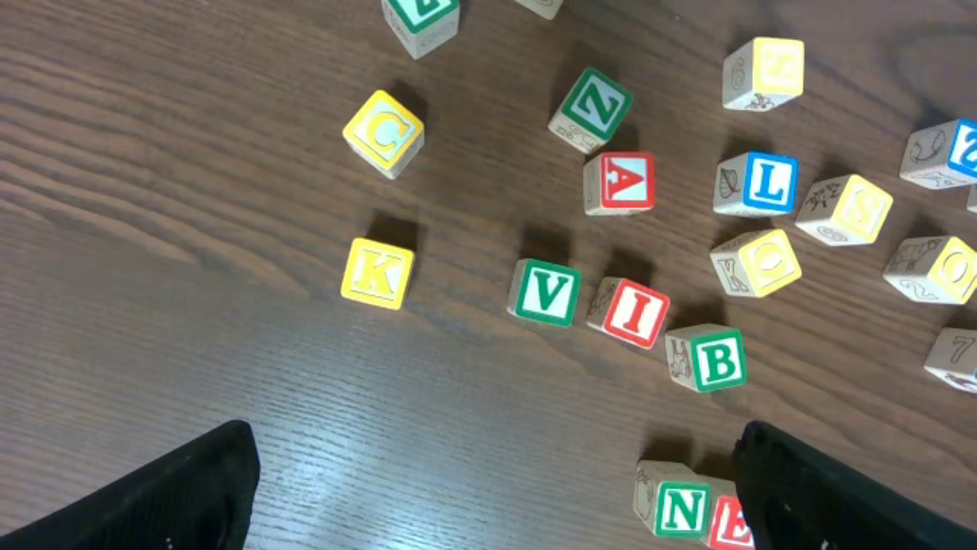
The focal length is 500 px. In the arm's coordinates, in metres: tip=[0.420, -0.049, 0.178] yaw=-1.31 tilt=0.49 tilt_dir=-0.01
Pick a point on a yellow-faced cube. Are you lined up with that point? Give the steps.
Yellow-faced cube: at (385, 129)
Spot straight below the gripper: (444, 342)
Gap right in the image ≈ -0.031 m
Gap up in the image ≈ 0.109 m
Image right, in the arm's axes = (cos(yaw), sin(yaw)) = (cos(-1.31), sin(-1.31)) = (0.258, -0.966)
Image up, in the arm's axes = (-sin(yaw), cos(yaw)) = (0.966, 0.258)
Move = gap right · image right + gap up · image up = -0.031 · (0.258, -0.966) + 0.109 · (0.966, 0.258) = (0.097, 0.058) m
Goal = tip + move = (0.420, -0.049) + (0.097, 0.058) = (0.517, 0.009) m
Length of the move = √(0.097² + 0.058²) = 0.113 m
Lined up (within 0.02 m)? 0.113 ≥ 0.02, so no
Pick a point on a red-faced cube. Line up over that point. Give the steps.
Red-faced cube: at (619, 173)
Spot straight below the gripper: (444, 342)
Gap right in the image ≈ 0.087 m
Gap up in the image ≈ 0.091 m
Image right, in the arm's axes = (cos(yaw), sin(yaw)) = (cos(-1.31), sin(-1.31)) = (0.258, -0.966)
Image up, in the arm's axes = (-sin(yaw), cos(yaw)) = (0.966, 0.258)
Move = gap right · image right + gap up · image up = 0.087 · (0.258, -0.966) + 0.091 · (0.966, 0.258) = (0.110, -0.061) m
Goal = tip + move = (0.420, -0.049) + (0.110, -0.061) = (0.530, -0.110) m
Length of the move = √(0.110² + (-0.061)²) = 0.126 m
Already lined up (within 0.02 m)? 0.126 ≥ 0.02, so no
